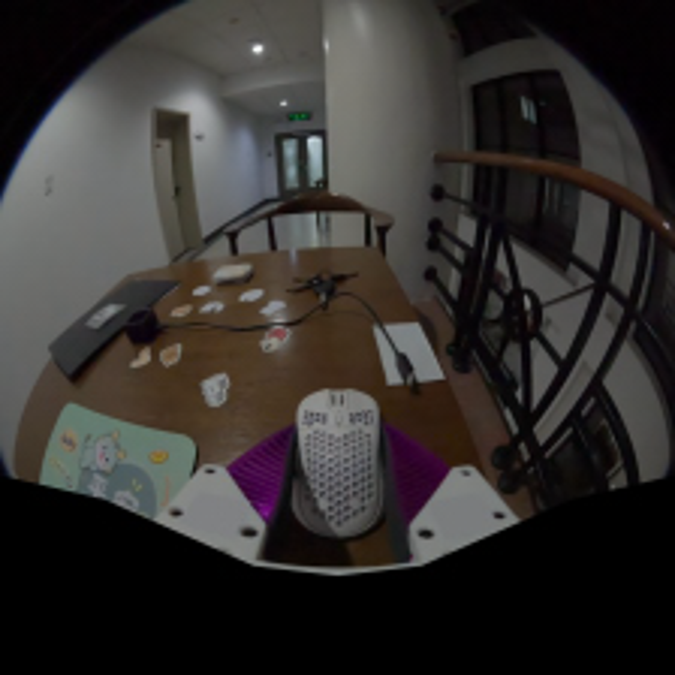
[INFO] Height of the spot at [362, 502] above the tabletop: 32 mm.
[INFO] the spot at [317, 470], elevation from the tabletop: 50 mm.
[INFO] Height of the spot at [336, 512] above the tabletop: 29 mm.
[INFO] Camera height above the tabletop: 186 mm.
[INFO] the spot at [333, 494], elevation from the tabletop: 39 mm.
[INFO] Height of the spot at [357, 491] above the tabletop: 39 mm.
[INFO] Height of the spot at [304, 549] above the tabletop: 0 mm.
